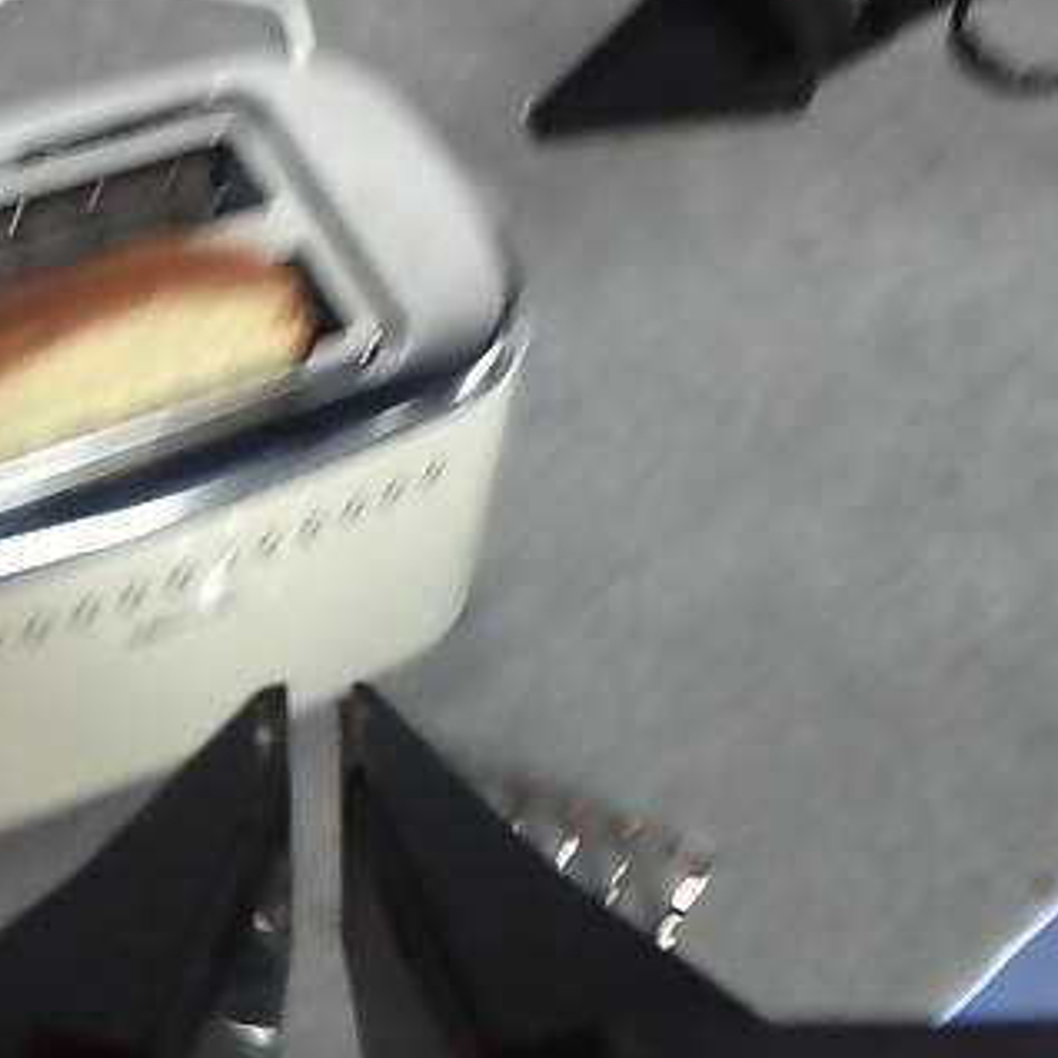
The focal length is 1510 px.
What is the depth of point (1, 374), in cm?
36.0
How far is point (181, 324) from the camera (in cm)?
37.1
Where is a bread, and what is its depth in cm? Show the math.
Position in the image: (174, 317)
Edge pixels: (75, 259), (125, 418)
Size in the image = √((125 − 75)² + (418 − 259)²) = 167 px
True size ≈ 4.1 cm
Distance from the camera = focal length × true size / size in the image = 1510 × 4.1 / 167 = 37.1 cm
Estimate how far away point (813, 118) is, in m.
0.707
